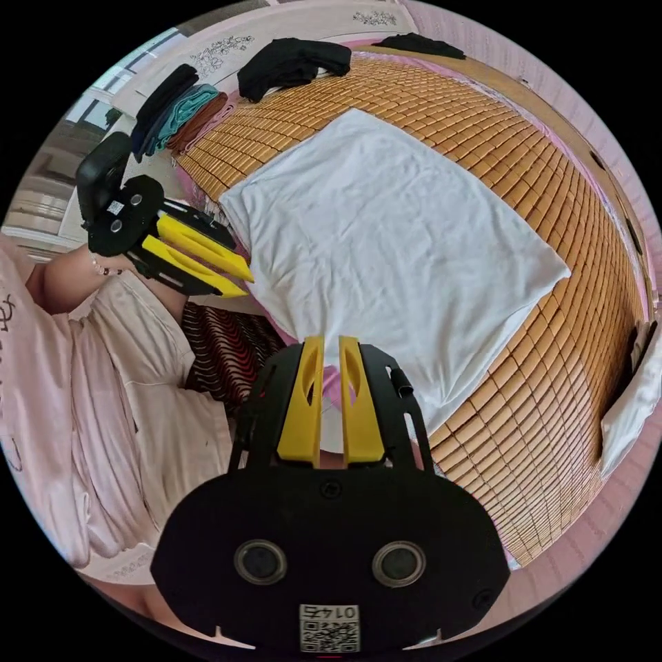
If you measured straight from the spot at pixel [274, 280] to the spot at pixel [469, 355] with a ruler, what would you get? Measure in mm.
248 millimeters.
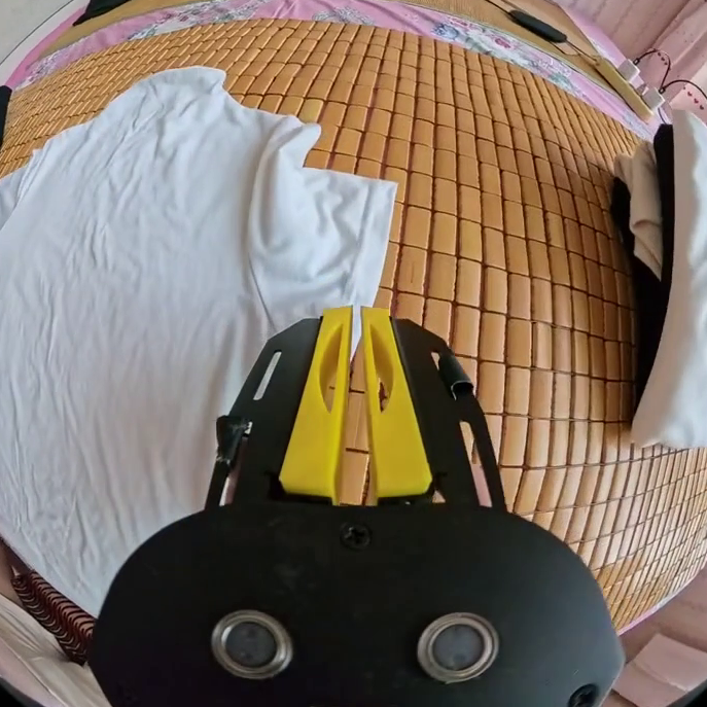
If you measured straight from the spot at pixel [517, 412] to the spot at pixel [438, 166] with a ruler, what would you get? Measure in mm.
228 millimeters.
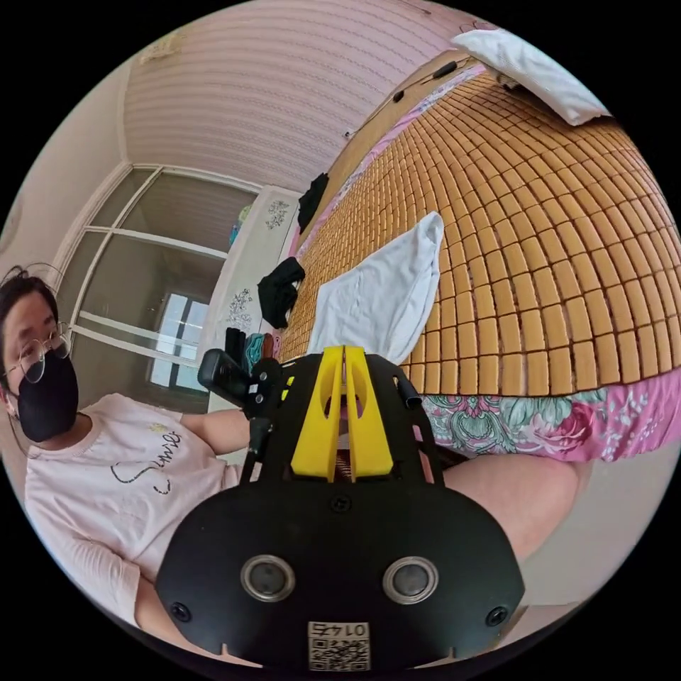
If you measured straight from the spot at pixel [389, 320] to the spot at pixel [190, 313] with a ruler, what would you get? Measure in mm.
1878 millimeters.
